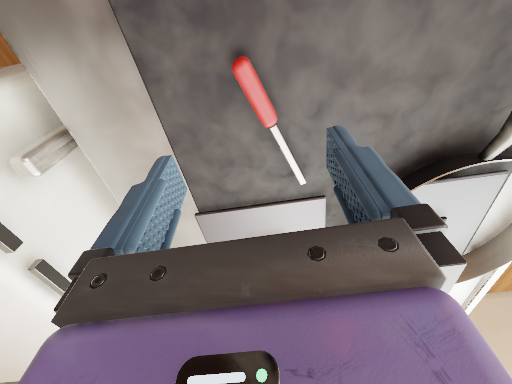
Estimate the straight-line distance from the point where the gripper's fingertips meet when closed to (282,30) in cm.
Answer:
16.8

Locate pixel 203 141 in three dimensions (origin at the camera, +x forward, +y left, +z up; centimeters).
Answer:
(30.9, 6.9, 6.6)

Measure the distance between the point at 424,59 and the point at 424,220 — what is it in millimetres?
271

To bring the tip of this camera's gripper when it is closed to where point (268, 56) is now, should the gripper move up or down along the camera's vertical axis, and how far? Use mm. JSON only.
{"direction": "up", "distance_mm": 124}

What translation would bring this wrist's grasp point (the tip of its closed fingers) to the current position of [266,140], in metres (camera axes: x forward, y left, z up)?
(0.158, -0.017, 0.047)

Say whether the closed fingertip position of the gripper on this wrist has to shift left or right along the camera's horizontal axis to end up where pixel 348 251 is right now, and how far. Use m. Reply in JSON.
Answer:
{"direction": "right", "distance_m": 0.026}

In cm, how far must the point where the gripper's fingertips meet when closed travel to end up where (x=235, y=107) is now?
15.5

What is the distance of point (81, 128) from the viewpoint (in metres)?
0.303

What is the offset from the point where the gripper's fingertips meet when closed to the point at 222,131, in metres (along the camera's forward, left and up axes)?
(0.149, 0.040, 0.057)

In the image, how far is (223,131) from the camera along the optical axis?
301mm

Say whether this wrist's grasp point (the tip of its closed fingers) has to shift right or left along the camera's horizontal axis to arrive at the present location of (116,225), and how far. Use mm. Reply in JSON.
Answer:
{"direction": "left", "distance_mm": 56}

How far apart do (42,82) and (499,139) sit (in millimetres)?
526

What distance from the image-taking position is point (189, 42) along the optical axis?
24.2 cm

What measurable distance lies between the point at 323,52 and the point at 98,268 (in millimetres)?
274

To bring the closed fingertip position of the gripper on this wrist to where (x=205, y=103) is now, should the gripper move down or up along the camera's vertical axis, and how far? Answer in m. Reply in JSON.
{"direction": "up", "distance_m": 0.084}

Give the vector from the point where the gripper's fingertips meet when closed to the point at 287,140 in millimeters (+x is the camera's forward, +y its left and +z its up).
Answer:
(158, -44, 47)

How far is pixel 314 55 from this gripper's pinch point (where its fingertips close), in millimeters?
172

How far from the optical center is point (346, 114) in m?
0.291

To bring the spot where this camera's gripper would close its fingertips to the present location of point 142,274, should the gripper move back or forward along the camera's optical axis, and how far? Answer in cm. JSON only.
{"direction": "back", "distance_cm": 8.7}

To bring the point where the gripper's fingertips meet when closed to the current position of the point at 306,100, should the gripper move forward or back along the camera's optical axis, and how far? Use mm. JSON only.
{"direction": "forward", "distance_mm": 127}
